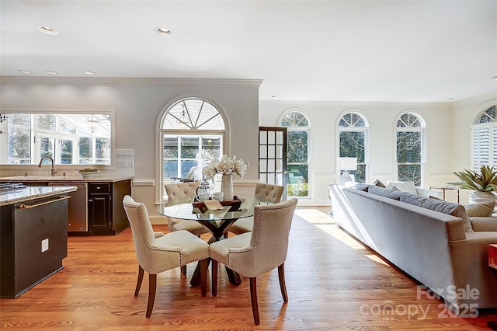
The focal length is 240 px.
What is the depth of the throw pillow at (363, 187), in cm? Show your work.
Opposite edges: (355, 185), (368, 188)
Actual size ≈ 19.3 cm
Apparent size = √((368 - 355)² + (188 - 185)²) = 13 px
Distance from the camera = focal length × actual size / apparent size = 240 × 19.3 / 13 = 356.3 cm
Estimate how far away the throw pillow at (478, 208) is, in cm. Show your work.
Opposite edges: (464, 207), (495, 206)
Actual size ≈ 27.6 cm
Apparent size = √((495 - 464)² + (207 - 206)²) = 31 px
Distance from the camera = focal length × actual size / apparent size = 240 × 27.6 / 31 = 213.7 cm
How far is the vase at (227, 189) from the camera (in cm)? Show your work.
Opposite edges: (226, 174), (228, 201)
Actual size ≈ 28.6 cm
Apparent size = √((228 - 226)² + (201 - 174)²) = 27 px
Distance from the camera = focal length × actual size / apparent size = 240 × 28.6 / 27 = 254.2 cm
